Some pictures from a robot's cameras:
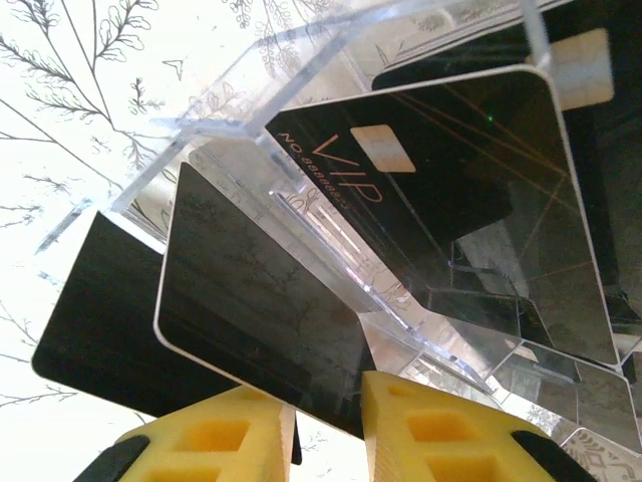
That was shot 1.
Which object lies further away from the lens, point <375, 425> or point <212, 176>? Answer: Point <212, 176>, by depth.
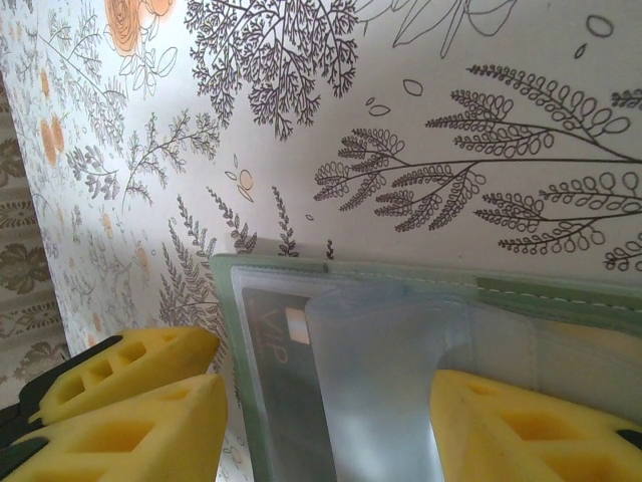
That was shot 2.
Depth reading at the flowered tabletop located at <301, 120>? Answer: 11.4 centimeters from the camera.
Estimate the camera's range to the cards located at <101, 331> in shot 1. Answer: The camera is 8.6 centimeters from the cards located at <101, 331> in shot 1.
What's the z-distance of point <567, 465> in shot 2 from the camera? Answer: It's about 5.9 centimeters away.
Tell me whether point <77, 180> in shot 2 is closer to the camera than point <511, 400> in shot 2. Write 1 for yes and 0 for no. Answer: 0
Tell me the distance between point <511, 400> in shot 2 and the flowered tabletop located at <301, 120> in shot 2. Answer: Just about 8.7 centimeters.
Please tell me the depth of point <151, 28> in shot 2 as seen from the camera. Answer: Roughly 16.4 centimeters.
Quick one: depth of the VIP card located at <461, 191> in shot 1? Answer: I'd say 6.5 centimeters.
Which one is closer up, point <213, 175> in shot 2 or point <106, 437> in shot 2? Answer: Point <106, 437> in shot 2.
